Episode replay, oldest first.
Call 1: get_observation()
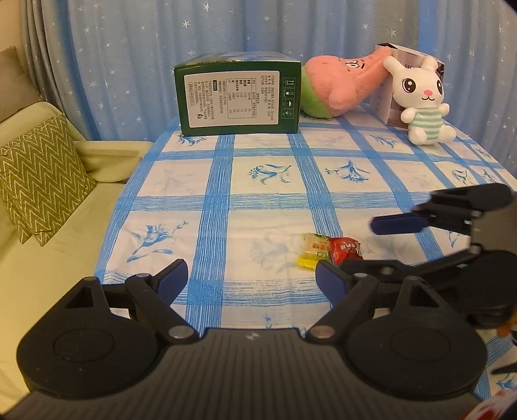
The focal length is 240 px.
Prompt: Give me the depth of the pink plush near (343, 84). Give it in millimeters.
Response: 391

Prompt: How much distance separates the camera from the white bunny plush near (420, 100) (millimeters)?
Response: 341

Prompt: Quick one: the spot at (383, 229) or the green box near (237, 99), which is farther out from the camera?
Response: green box near (237, 99)

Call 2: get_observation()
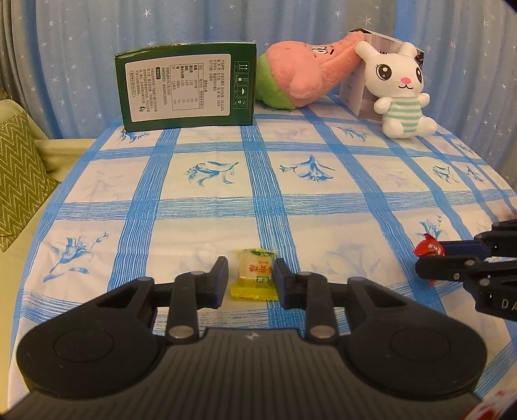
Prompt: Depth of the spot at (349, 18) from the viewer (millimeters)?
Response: 439

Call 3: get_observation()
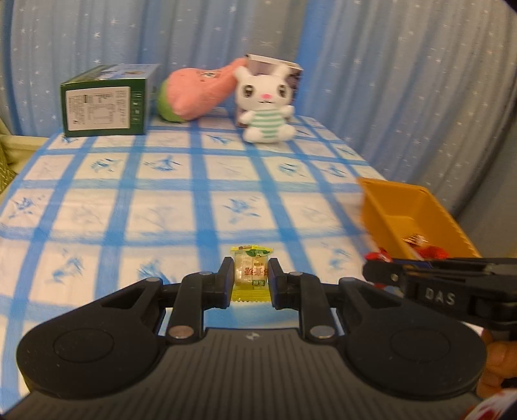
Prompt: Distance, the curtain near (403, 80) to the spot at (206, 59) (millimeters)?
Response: 700

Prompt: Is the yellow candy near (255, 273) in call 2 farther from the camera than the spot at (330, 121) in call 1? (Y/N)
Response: N

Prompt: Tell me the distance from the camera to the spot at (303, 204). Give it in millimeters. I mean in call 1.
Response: 266

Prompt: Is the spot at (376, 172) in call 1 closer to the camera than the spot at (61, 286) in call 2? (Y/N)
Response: N

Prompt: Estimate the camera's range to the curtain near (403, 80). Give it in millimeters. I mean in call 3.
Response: 659

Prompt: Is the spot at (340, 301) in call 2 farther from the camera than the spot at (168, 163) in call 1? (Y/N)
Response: N

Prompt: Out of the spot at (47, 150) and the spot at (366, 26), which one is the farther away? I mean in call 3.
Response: spot at (366, 26)

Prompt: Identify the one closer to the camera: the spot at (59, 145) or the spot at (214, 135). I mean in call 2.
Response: spot at (214, 135)

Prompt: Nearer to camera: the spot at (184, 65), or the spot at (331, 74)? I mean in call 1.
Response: spot at (184, 65)

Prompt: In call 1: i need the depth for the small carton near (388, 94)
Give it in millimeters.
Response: 423

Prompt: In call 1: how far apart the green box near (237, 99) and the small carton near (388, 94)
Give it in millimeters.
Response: 330

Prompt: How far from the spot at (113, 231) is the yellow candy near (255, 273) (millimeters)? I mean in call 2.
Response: 129

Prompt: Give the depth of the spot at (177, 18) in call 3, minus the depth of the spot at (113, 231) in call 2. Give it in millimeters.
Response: 387

